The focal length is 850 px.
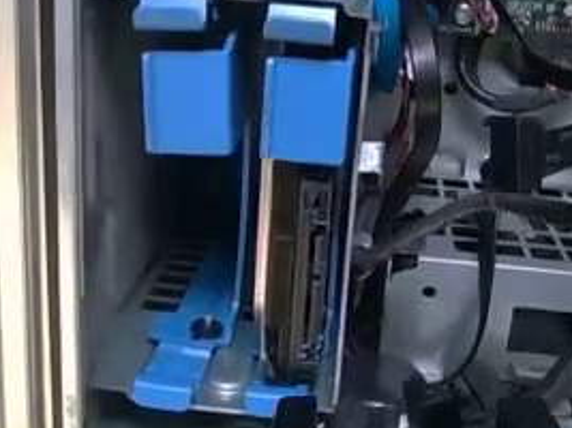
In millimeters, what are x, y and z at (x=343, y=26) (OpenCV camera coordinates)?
(14, -46, 203)

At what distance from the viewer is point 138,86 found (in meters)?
0.254

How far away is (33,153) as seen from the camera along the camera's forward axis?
39.1cm

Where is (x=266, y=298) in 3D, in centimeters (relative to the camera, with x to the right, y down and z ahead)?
(-0.5, 2.3, 23.3)

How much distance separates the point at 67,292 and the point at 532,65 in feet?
0.661

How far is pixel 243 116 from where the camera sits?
0.223 metres

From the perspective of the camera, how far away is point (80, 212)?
21.9cm

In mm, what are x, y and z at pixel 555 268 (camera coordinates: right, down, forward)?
(90, 18, 278)

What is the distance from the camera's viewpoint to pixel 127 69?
24.2cm

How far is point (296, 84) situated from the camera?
204 mm

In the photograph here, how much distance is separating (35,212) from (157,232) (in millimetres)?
122

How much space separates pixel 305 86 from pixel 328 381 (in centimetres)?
8.6

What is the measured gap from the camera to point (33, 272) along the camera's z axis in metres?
0.418

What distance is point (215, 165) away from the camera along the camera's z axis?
0.364 m

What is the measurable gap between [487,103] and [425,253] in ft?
0.269

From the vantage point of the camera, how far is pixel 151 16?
0.645ft
